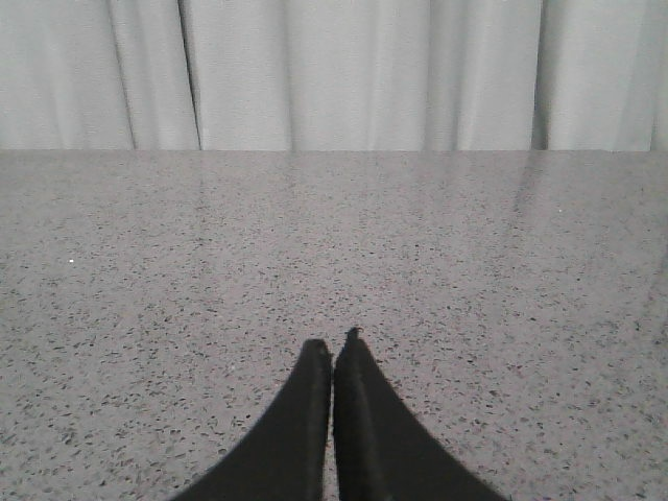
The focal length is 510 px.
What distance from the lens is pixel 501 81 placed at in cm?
58.6

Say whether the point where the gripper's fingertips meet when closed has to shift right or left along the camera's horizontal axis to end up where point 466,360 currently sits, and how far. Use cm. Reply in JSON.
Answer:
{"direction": "right", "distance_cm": 6.5}

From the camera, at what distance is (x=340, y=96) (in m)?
0.583

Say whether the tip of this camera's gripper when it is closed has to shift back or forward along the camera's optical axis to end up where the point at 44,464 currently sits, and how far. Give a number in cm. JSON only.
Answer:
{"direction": "forward", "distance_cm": 7.7}

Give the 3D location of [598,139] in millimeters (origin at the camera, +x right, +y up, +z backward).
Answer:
(317, 109, -624)

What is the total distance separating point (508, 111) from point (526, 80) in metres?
0.038

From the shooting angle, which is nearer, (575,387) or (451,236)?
(575,387)

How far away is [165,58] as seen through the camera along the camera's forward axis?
53.6 centimetres

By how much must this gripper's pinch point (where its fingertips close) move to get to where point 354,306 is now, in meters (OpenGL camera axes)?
(0.012, -0.011, -0.182)

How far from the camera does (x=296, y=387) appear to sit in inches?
3.52

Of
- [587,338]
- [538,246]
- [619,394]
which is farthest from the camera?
[538,246]

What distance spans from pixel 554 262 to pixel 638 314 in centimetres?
6.8

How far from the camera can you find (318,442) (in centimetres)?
7.5

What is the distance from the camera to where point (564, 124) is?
0.618m

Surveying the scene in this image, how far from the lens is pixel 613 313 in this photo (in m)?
0.297

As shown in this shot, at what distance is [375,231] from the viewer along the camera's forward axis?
0.397 m

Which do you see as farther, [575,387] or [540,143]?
[540,143]

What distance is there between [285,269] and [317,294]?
39 mm

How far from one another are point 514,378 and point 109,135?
1.611 feet

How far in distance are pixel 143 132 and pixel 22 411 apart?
0.408 meters

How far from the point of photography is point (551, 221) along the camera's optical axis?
0.422 meters

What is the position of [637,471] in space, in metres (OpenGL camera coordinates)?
(0.114, -0.091, -0.196)

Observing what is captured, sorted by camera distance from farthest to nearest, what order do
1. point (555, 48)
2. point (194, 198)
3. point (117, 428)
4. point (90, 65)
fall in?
1. point (555, 48)
2. point (90, 65)
3. point (194, 198)
4. point (117, 428)

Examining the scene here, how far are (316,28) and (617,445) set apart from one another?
484 mm

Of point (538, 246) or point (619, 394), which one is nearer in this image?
point (619, 394)

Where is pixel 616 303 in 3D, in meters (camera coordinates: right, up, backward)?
(0.167, -0.044, -0.308)

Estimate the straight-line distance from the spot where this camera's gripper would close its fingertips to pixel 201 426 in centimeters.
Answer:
11.9
